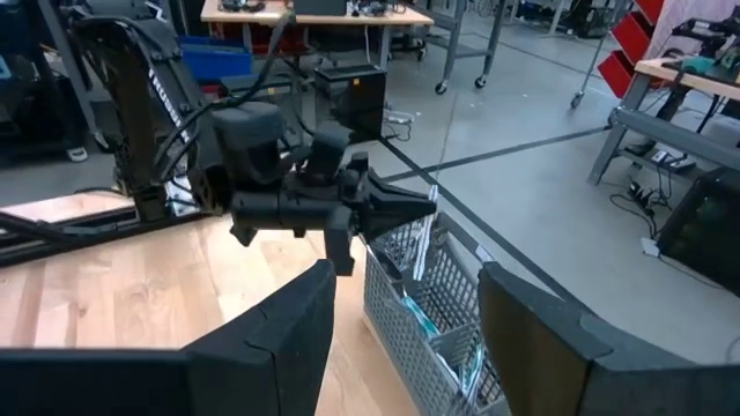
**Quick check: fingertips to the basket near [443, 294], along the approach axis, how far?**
13.9 inches

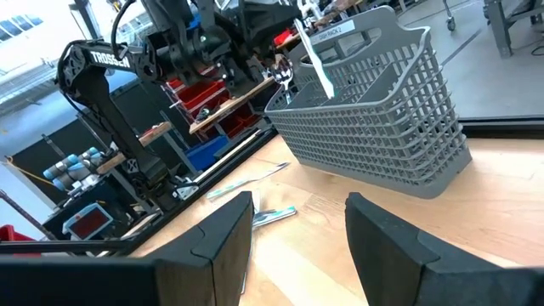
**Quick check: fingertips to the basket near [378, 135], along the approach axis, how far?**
7.7 inches

